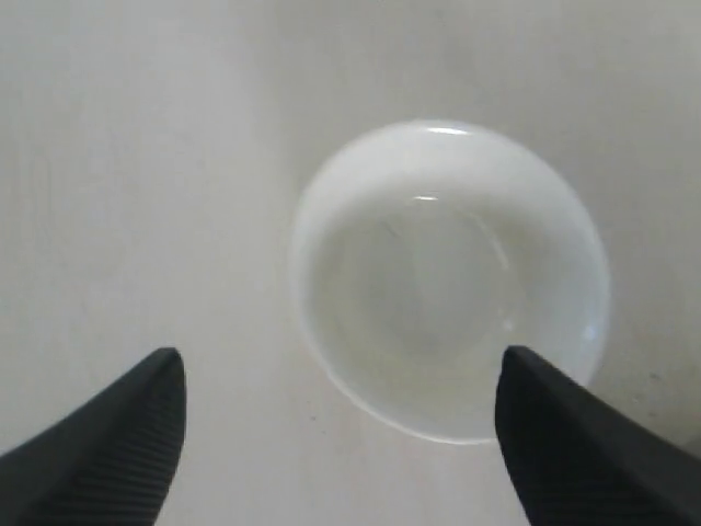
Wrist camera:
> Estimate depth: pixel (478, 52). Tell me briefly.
Pixel (478, 52) lies at roughly 0.309 m from the camera.
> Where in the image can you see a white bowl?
(449, 279)
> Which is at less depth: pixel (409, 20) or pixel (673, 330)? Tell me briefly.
Comparing pixel (409, 20) and pixel (673, 330), the smaller distance from the camera belongs to pixel (673, 330).
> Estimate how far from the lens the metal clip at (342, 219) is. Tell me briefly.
The camera can't see the metal clip from here.
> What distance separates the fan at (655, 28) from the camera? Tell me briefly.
The camera can't see the fan from here.
